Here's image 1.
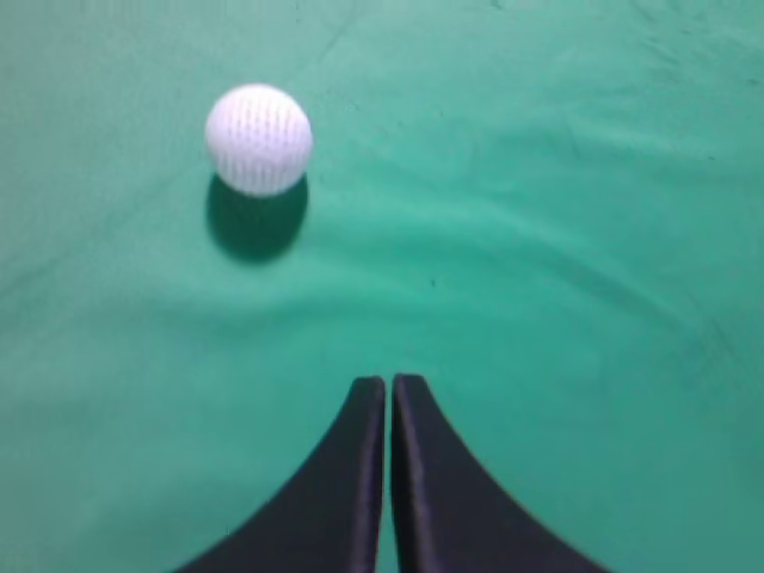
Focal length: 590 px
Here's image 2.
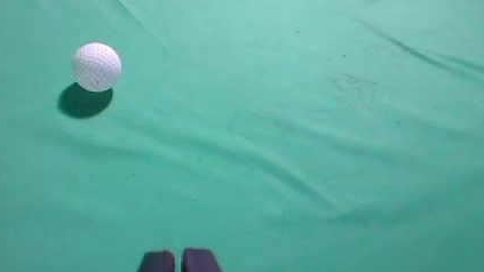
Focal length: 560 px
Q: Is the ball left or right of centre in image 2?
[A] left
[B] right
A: A
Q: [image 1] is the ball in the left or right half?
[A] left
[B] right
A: A
